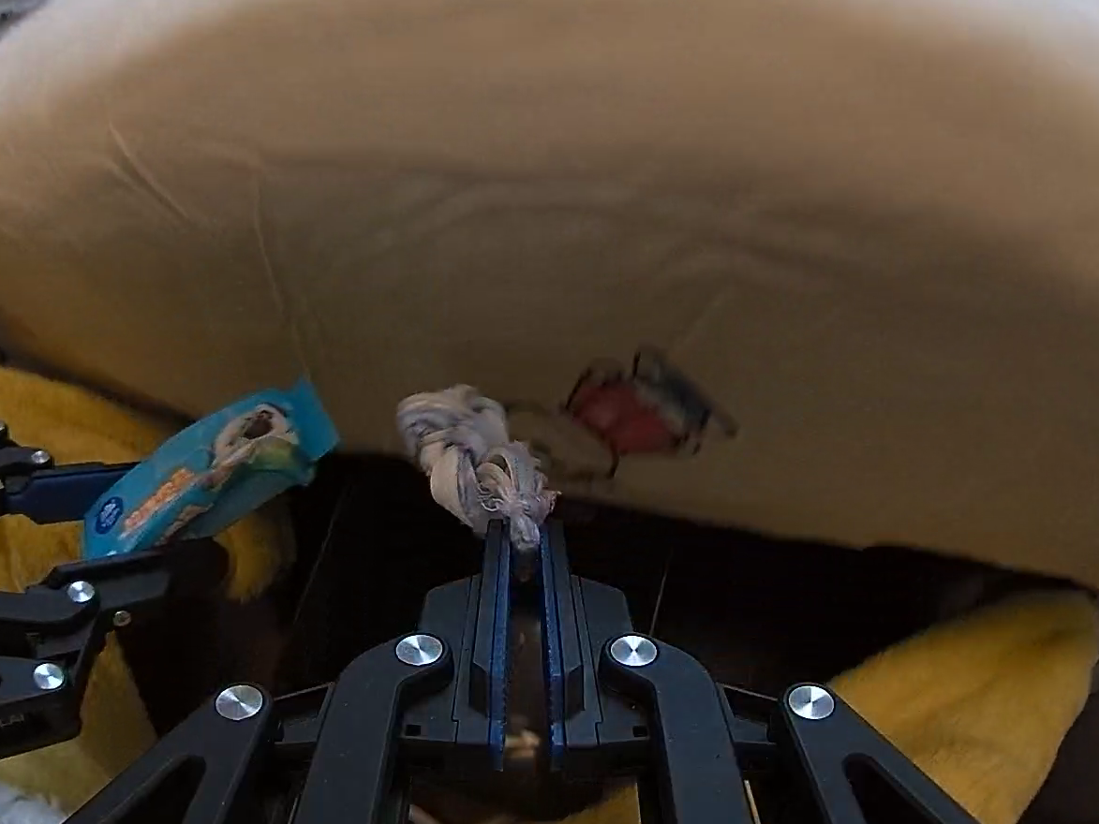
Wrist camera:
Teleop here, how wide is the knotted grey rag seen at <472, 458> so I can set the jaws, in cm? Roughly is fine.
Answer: ~2 cm
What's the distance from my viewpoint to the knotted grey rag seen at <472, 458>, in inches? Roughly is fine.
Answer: ~5 in
